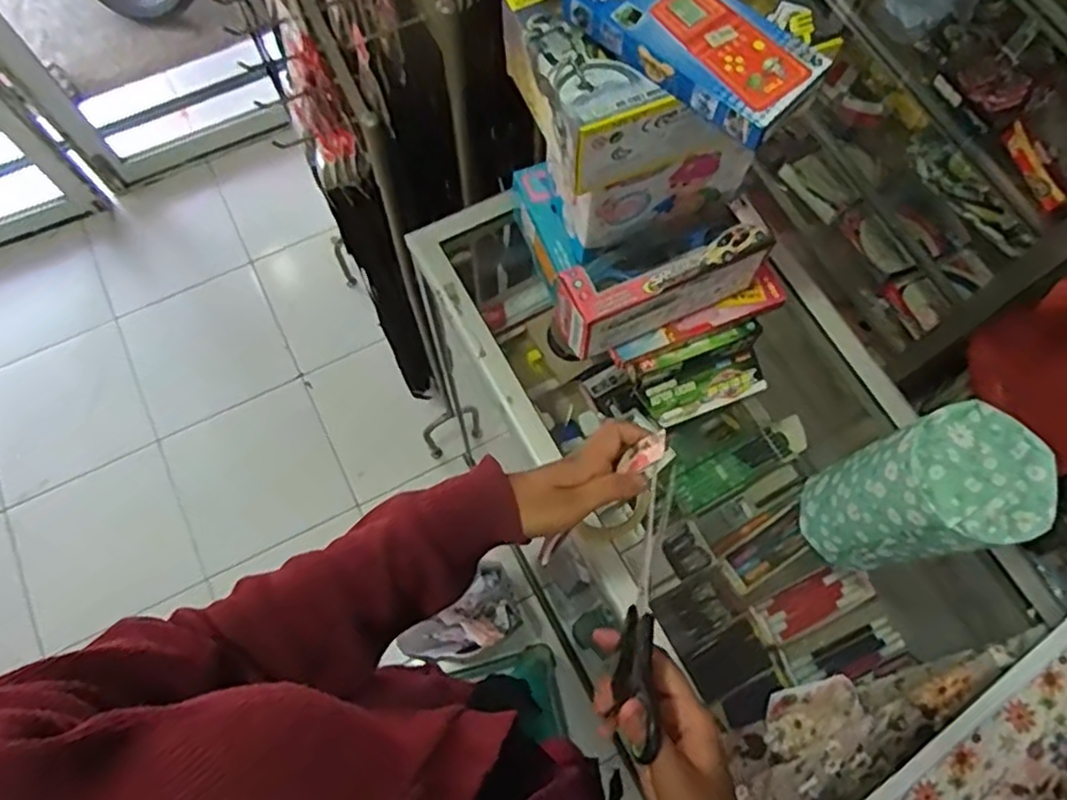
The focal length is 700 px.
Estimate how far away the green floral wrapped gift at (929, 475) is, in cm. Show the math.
Edge pixels: (799, 506), (1056, 460)
True size: about 22.5 cm
Size in pixels = sqrt((1056 - 799)^2 + (506 - 460)^2) = 261 px
Depth = focal length * true size / size in pixels = 700 * 22.5 / 261 = 60.3 cm
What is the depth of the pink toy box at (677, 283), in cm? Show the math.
Edge pixels: (553, 310), (769, 252)
True size: about 21.3 cm
Size in pixels = sqrt((769 - 553)^2 + (310 - 252)^2) = 224 px
Depth = focal length * true size / size in pixels = 700 * 21.3 / 224 = 66.6 cm
